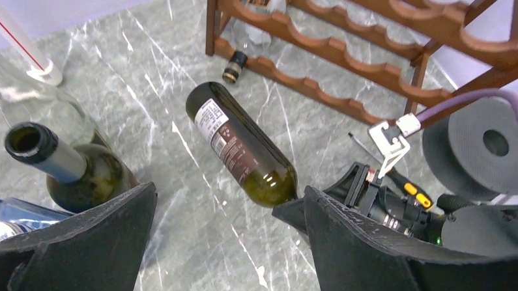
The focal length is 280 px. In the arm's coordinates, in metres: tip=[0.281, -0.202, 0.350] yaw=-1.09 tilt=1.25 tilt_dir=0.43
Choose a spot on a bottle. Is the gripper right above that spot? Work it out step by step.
Bottle: at (261, 169)
Where the gripper would land: (206, 239)
Offset right in the image ≈ 0.061 m
Offset up in the image ≈ 0.076 m
Image right, in the arm's axes = (cos(yaw), sin(yaw)) = (cos(-1.09), sin(-1.09)) = (0.462, -0.887)
Image up, in the arm's axes = (-sin(yaw), cos(yaw)) = (0.887, 0.462)
Move = offset right × image right + offset up × image up = 0.061 × (0.462, -0.887) + 0.076 × (0.887, 0.462) = (0.096, -0.019) m
Goal = tip + move = (0.281, -0.202) + (0.096, -0.019) = (0.377, -0.221) m
Length of the move = √(0.096² + (-0.019)²) = 0.098 m
Lined up (within 0.02 m)? 0.098 ≥ 0.02, so no
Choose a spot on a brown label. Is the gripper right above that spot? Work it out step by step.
Brown label: at (230, 149)
Where the gripper would land: (206, 239)
Offset right in the image ≈ 0.023 m
Offset up in the image ≈ 0.107 m
Image right, in the arm's axes = (cos(yaw), sin(yaw)) = (cos(-1.09), sin(-1.09)) = (0.462, -0.887)
Image up, in the arm's axes = (-sin(yaw), cos(yaw)) = (0.887, 0.462)
Move = offset right × image right + offset up × image up = 0.023 × (0.462, -0.887) + 0.107 × (0.887, 0.462) = (0.106, 0.029) m
Goal = tip + move = (0.281, -0.202) + (0.106, 0.029) = (0.387, -0.173) m
Length of the move = √(0.106² + 0.029²) = 0.110 m
Lined up (within 0.02 m)? 0.110 ≥ 0.02, so no
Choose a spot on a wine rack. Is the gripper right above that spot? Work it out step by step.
Wine rack: at (438, 19)
Where the gripper would land: (206, 239)
Offset right in the image ≈ 0.255 m
Offset up in the image ≈ 0.239 m
Image right, in the arm's axes = (cos(yaw), sin(yaw)) = (cos(-1.09), sin(-1.09)) = (0.462, -0.887)
Image up, in the arm's axes = (-sin(yaw), cos(yaw)) = (0.887, 0.462)
Move = offset right × image right + offset up × image up = 0.255 × (0.462, -0.887) + 0.239 × (0.887, 0.462) = (0.330, -0.116) m
Goal = tip + move = (0.281, -0.202) + (0.330, -0.116) = (0.611, -0.318) m
Length of the move = √(0.330² + (-0.116)²) = 0.350 m
Lined up (within 0.02 m)? 0.350 ≥ 0.02, so no
